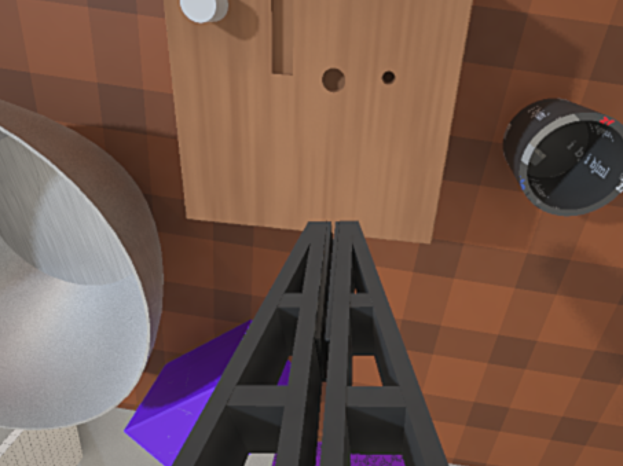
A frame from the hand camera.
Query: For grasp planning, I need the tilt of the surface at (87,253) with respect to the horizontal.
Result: 0 degrees
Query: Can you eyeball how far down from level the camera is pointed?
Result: 59 degrees
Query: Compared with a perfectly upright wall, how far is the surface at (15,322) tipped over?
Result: 32 degrees
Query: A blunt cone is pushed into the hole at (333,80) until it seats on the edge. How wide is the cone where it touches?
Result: 0.8 centimetres
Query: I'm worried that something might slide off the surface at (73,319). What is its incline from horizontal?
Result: 55 degrees
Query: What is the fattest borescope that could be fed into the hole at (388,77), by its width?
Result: 0.5 centimetres
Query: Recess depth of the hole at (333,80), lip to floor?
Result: 0.5 centimetres
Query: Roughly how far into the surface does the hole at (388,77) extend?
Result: 0.6 centimetres
